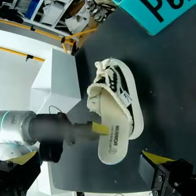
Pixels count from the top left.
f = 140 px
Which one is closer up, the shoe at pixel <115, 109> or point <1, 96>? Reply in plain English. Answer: the shoe at pixel <115, 109>
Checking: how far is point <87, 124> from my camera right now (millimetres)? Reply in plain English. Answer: 303 mm, roughly.
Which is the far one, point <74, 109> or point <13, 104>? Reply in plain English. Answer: Farther: point <13, 104>
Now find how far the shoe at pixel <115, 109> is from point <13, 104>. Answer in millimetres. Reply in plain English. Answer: Roughly 1631 mm in a straight line.
